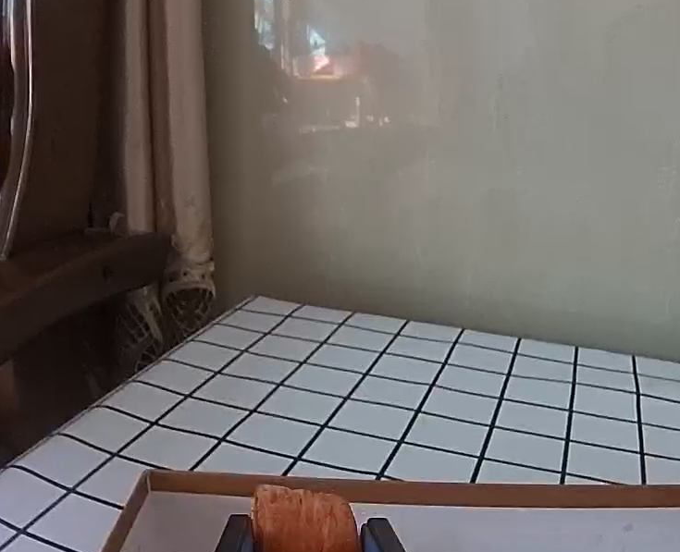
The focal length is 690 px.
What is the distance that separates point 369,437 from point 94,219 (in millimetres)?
379

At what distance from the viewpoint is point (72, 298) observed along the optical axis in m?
0.49

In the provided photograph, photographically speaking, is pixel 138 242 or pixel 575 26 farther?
pixel 138 242

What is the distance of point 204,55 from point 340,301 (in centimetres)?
27.4

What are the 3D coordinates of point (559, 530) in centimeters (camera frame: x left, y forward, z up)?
(-9.4, 27.0, -10.5)

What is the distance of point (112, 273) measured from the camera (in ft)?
1.77

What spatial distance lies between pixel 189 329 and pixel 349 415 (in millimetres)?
289

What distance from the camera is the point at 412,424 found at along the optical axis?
0.42 meters

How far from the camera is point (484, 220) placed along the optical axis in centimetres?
59.3

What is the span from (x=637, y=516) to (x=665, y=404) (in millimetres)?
208

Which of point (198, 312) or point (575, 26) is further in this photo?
point (198, 312)

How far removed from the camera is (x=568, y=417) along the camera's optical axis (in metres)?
0.43

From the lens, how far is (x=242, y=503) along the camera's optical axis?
27.2 centimetres

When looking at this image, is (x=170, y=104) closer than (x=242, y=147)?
Yes

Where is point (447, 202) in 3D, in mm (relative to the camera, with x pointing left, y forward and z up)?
(-93, 601, 65)

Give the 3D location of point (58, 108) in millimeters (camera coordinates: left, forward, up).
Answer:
(229, 531, 144)

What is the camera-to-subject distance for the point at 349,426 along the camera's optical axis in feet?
1.36

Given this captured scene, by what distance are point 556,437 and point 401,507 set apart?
0.570 feet

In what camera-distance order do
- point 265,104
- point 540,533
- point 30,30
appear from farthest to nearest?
point 265,104 > point 30,30 > point 540,533

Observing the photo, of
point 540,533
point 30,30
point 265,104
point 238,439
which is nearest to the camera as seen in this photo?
point 540,533

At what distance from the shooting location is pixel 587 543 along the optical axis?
0.27m

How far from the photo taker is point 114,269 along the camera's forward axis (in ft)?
1.77

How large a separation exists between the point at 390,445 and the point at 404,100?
321mm
